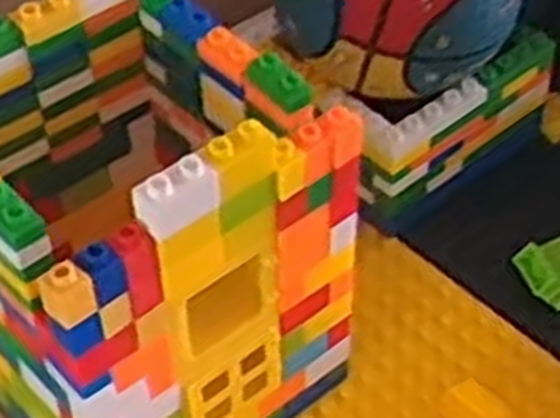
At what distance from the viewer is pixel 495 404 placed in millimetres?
623

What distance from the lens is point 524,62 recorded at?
752mm

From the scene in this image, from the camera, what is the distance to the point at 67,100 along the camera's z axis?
0.61m

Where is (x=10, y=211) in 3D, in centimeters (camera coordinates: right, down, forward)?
(-10.8, 0.1, 46.9)

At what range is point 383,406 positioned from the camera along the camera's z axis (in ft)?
2.08

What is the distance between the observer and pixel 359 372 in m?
0.65

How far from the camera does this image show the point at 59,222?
0.66 meters

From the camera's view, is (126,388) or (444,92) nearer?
(126,388)

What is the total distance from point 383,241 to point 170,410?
23.8cm

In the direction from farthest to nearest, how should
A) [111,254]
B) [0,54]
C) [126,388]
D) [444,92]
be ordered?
[444,92] → [0,54] → [126,388] → [111,254]

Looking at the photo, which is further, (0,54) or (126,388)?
(0,54)

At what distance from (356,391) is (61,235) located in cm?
18.9

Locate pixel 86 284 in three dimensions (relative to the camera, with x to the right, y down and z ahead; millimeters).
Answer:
(-76, 30, 458)

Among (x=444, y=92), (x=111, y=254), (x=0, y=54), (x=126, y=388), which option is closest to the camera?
(x=111, y=254)

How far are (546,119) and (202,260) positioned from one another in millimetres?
354

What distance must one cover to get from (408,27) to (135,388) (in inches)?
10.64

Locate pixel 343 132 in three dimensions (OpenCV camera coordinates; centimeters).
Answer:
(2.8, -3.4, 51.8)

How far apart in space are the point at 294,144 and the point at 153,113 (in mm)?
154

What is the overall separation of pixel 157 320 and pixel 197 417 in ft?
0.27

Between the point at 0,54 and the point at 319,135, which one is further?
the point at 0,54

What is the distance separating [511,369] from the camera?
0.65 meters

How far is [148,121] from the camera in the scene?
2.120 ft

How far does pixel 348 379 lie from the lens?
64.8 cm
